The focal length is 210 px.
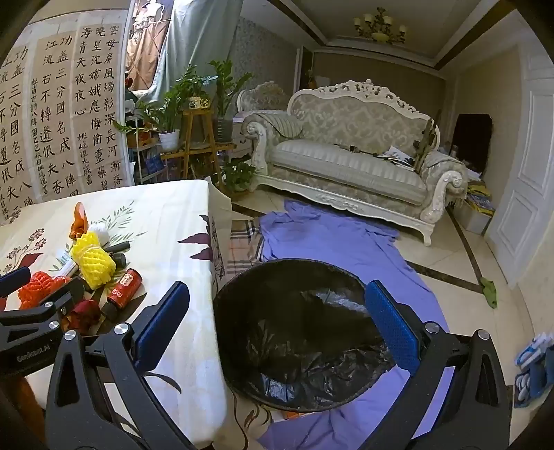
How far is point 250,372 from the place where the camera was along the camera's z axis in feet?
0.803

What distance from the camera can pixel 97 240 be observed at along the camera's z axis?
20.7 centimetres

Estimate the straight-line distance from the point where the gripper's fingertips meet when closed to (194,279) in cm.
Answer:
15.7

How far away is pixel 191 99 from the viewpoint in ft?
3.937

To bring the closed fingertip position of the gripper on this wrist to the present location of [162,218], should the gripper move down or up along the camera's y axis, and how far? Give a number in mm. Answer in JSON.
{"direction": "up", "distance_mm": 46}

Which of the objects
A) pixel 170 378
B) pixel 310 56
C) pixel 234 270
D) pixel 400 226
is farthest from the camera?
pixel 310 56

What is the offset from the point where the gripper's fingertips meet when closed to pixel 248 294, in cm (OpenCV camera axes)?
(-5.4, 9.2, 24.0)

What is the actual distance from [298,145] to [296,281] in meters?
1.446

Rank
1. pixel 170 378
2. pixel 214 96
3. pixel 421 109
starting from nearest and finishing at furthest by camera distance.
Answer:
pixel 170 378 < pixel 214 96 < pixel 421 109

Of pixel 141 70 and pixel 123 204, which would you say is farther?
pixel 141 70

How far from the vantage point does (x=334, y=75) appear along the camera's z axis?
430.2 centimetres

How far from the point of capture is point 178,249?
28.4 centimetres

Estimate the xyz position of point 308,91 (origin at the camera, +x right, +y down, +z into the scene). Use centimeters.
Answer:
(34.3, -148.3, 206.1)

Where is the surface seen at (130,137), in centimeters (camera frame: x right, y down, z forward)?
(-103.1, -60.2, 114.2)

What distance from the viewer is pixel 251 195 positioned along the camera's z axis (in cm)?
185.7

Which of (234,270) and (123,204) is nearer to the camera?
(123,204)

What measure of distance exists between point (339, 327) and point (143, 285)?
33.1 cm

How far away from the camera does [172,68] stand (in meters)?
1.158

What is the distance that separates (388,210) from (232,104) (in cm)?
148.5

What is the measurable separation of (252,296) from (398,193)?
4.493 feet

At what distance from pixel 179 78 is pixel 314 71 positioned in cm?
464.9

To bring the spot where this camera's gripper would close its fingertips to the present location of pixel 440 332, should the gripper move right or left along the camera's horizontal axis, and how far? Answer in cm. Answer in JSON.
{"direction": "right", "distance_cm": 6.0}

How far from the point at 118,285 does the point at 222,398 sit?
0.552 ft

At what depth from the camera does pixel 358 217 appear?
164.6cm

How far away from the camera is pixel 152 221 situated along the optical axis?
33.8 cm

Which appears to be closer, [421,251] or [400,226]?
[421,251]

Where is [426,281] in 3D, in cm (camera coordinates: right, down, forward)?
(93.6, 36.7, 107.4)
